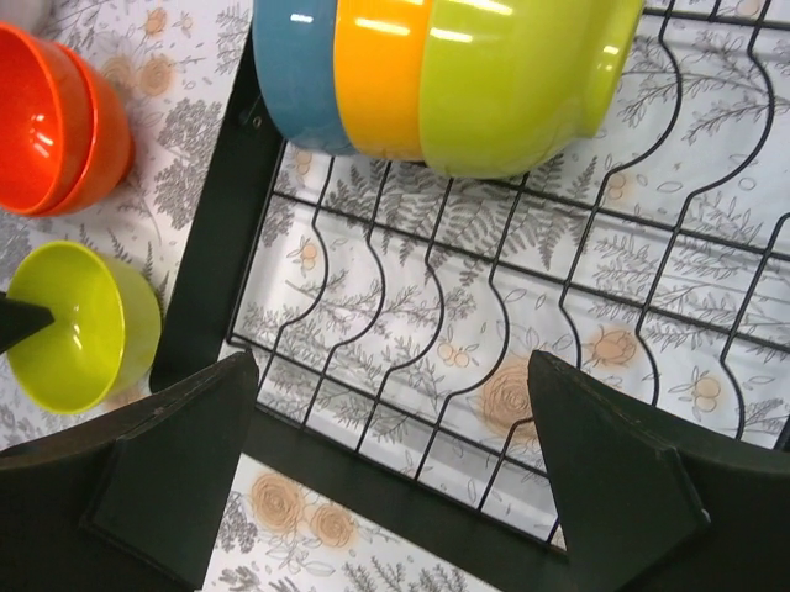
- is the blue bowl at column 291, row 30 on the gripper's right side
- no
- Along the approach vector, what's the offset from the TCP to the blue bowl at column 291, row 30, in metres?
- 0.105 metres from the fingertips.
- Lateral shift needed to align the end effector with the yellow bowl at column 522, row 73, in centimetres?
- Roughly 4.2 centimetres to the right for the yellow bowl at column 522, row 73.
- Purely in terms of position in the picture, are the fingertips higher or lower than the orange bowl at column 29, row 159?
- The fingertips are lower in the picture.
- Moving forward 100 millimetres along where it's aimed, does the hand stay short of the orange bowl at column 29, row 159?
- yes
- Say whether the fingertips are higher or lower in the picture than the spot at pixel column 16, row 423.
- The fingertips are higher in the picture.
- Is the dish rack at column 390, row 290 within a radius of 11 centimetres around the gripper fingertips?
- no
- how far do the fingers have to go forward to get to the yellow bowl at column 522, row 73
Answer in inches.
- Estimated 2.9 inches.
